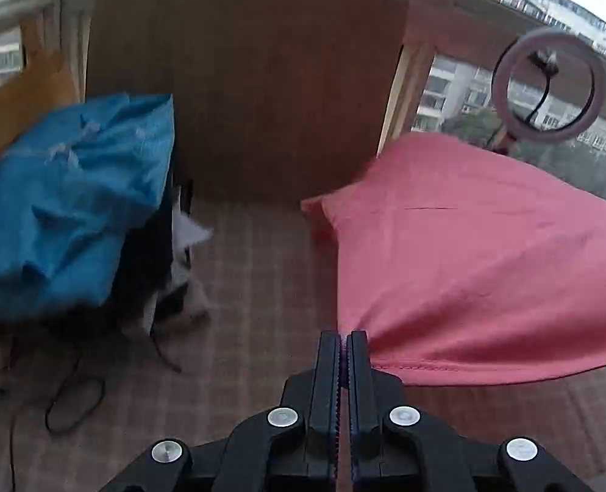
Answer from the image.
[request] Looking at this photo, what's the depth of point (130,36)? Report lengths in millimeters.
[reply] I'd estimate 509 mm.
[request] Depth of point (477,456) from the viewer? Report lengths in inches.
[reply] The depth is 2.5 in.
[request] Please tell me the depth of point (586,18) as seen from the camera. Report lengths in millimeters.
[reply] It's roughly 571 mm from the lens.
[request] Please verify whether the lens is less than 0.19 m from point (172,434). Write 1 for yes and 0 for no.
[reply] 0
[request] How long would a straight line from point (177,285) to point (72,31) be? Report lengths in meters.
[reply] roughly 0.534 m
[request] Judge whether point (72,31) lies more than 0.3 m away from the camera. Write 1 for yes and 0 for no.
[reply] 1
